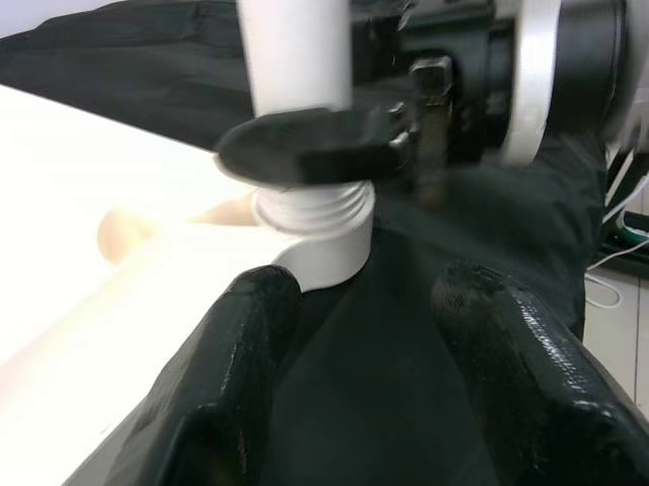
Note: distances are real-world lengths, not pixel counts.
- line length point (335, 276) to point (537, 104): 11.6 cm
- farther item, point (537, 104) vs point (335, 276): point (335, 276)
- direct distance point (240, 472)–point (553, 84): 13.4 cm
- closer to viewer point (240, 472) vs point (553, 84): point (240, 472)
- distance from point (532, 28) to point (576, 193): 15.9 cm
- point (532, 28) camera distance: 12.6 cm
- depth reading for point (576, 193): 25.3 cm
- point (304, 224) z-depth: 18.7 cm
